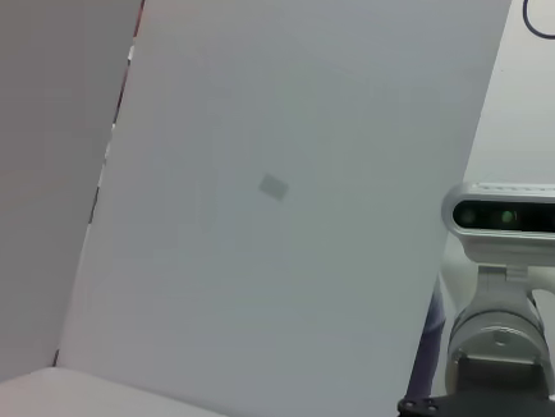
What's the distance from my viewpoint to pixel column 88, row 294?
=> 94.1 centimeters.
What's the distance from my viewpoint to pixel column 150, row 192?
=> 93.1 centimeters.
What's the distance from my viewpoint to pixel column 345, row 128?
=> 88.7 centimeters.
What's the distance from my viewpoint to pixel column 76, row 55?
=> 81.6 centimeters.
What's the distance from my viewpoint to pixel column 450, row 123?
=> 86.5 centimeters.
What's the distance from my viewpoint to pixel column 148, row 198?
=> 93.1 centimeters.
